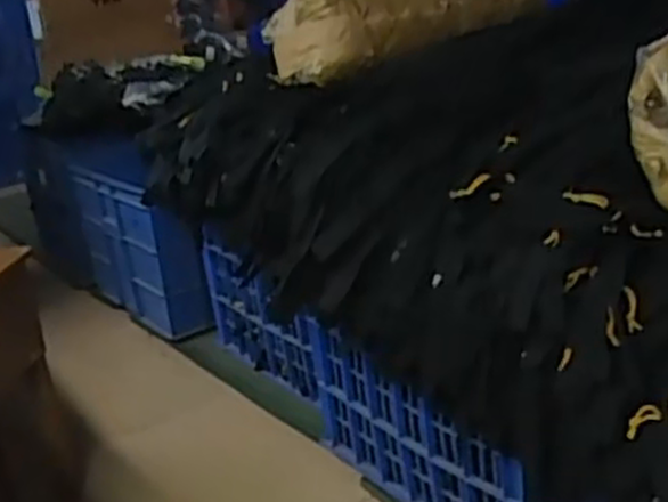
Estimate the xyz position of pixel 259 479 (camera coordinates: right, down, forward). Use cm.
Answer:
(-15.4, 47.1, 186.3)

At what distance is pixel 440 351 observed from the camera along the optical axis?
51.25 inches

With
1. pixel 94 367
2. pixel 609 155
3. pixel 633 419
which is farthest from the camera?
pixel 94 367

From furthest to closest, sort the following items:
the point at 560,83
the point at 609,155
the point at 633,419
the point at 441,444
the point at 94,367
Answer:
the point at 94,367
the point at 441,444
the point at 560,83
the point at 609,155
the point at 633,419

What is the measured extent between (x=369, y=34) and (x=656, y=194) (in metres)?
0.728

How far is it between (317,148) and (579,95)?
40.4cm

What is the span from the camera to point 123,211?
2515 millimetres

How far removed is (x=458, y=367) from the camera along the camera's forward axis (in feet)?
4.283

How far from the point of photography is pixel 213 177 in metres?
1.722

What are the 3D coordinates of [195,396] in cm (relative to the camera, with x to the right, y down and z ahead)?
(-34.1, 35.7, 221.3)

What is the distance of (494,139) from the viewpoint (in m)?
1.296

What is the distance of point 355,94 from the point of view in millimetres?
1469

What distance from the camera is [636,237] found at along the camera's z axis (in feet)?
3.419

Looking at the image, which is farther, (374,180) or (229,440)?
(229,440)

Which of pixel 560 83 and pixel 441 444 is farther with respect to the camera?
pixel 441 444

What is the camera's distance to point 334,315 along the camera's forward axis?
1334mm

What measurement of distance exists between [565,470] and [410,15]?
914 mm

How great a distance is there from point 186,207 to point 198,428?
544 millimetres

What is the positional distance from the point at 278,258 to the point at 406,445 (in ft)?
1.503

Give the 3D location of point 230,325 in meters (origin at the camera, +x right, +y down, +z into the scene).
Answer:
(-0.269, 0.195, 2.343)

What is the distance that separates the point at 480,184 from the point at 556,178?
0.122 metres

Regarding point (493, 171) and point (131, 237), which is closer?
point (493, 171)

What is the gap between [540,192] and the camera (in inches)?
46.13
